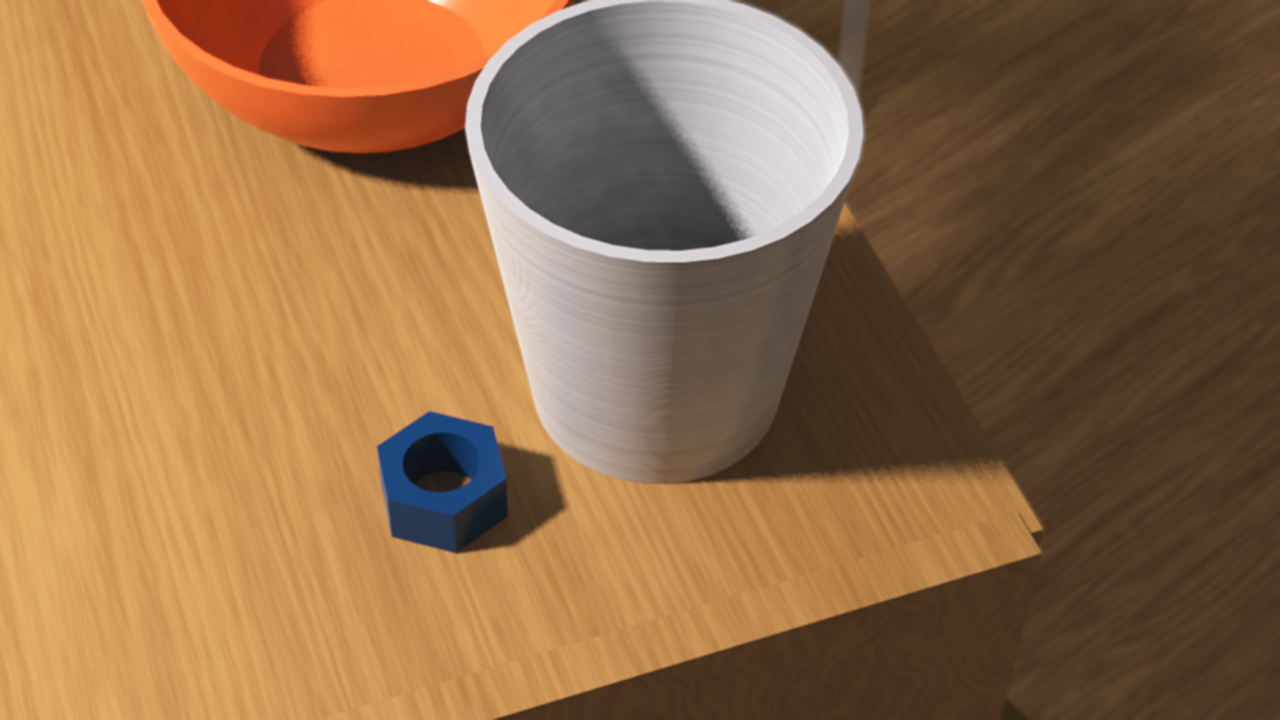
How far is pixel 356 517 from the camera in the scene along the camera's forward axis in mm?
495

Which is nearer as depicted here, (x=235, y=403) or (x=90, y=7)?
(x=235, y=403)

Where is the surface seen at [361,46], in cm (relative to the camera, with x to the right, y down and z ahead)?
(-7.3, -8.2, 59.2)

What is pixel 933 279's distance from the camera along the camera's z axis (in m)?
2.57

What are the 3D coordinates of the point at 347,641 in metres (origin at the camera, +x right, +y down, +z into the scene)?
(-0.061, 0.059, 0.473)

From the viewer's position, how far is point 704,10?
19.04 inches

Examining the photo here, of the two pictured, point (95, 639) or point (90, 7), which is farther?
point (90, 7)

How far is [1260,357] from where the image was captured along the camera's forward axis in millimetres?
2500

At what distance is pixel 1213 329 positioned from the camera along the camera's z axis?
2.53 meters

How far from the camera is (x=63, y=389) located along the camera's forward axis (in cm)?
51.8

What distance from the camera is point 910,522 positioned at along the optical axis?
19.54 inches

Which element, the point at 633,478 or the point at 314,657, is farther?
the point at 633,478

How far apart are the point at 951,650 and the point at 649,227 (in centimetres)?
11.8

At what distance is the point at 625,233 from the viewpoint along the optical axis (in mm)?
521

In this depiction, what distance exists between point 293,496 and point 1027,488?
6.361ft

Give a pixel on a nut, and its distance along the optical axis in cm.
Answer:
(436, 454), 49.9 cm

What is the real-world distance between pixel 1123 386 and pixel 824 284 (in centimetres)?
198.6

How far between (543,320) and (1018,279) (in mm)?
2157
